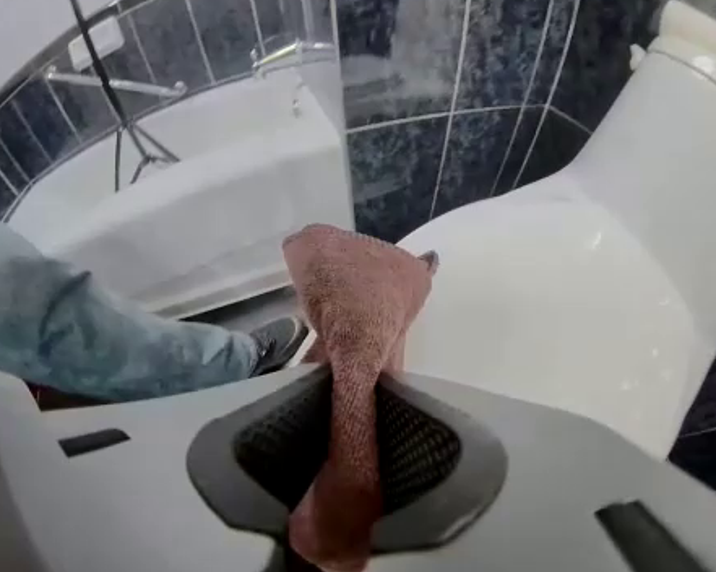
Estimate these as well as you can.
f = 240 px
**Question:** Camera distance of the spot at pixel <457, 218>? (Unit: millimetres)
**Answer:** 257mm

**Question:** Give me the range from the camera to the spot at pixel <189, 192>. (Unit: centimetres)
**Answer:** 39.6cm

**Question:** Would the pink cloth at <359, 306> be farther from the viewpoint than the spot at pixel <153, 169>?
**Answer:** nope

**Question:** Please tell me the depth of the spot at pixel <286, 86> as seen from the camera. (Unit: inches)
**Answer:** 25.4in

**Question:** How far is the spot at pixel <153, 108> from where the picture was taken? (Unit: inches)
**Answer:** 25.2in

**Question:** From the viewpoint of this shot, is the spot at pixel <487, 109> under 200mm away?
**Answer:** nope

